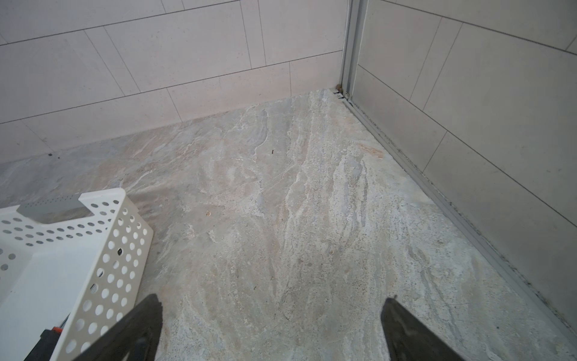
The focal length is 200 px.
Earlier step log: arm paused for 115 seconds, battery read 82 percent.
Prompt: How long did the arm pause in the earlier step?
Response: The arm paused for 115 seconds.

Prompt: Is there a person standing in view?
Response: No, nobody is visible in the photo.

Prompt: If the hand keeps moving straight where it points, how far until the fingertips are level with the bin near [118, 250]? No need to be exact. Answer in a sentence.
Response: For the fingertips to be even with the bin near [118, 250], the arm must advance 0.12m.

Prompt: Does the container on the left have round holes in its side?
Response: Yes, its side is dotted with rows of round holes.

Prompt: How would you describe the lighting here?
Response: Soft, fairly dim and even

